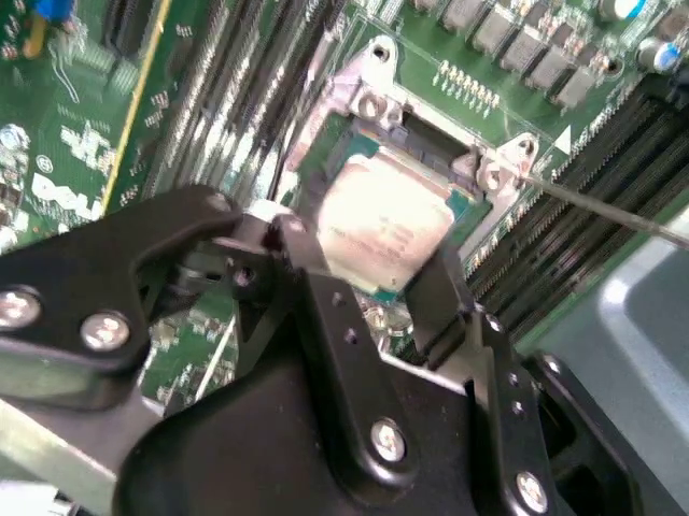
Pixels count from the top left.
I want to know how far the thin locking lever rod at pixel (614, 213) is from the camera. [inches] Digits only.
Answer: 6
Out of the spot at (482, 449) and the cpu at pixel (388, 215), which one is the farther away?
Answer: cpu at pixel (388, 215)
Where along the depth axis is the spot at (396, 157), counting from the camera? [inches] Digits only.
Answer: 5
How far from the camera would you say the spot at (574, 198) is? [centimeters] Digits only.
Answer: 15
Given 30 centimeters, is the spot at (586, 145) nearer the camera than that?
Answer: Yes.
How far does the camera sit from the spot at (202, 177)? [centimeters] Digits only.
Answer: 15
